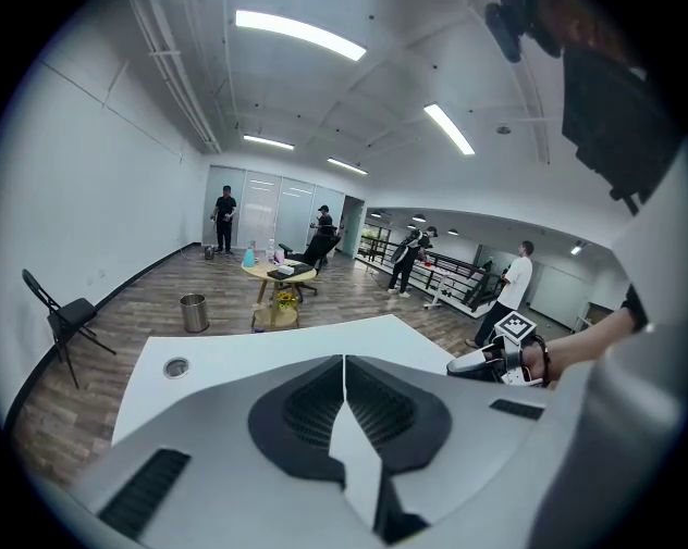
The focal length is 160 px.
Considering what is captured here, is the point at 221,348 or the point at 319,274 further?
the point at 319,274

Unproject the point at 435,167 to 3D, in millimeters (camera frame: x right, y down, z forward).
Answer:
(2302, -2682, 3393)

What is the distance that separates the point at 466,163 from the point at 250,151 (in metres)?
5.64

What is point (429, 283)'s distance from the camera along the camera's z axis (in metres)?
3.98

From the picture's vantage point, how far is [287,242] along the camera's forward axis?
202.57 inches

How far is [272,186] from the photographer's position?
442.5 centimetres

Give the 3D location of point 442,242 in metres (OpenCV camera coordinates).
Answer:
(3.925, -1.264, 5.945)

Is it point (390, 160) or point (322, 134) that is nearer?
point (322, 134)

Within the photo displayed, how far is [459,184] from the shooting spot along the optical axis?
2.99 m

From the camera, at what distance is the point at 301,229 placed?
17.119ft

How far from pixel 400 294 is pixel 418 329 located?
1319 millimetres

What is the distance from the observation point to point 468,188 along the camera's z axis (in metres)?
2.85

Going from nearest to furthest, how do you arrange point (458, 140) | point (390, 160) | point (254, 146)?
point (458, 140)
point (254, 146)
point (390, 160)

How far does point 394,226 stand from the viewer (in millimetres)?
5698

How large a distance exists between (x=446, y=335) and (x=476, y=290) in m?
2.04

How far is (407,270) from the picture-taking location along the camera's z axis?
328.1cm

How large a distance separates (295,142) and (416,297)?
556.1 cm

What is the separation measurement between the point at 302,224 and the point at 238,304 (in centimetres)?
390.7

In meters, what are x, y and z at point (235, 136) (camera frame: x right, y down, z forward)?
(-3.133, -4.017, 3.410)

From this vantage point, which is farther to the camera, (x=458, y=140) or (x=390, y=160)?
(x=390, y=160)

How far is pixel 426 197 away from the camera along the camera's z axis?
12.488ft

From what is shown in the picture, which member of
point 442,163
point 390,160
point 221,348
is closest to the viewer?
point 221,348

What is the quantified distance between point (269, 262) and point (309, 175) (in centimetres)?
473.8
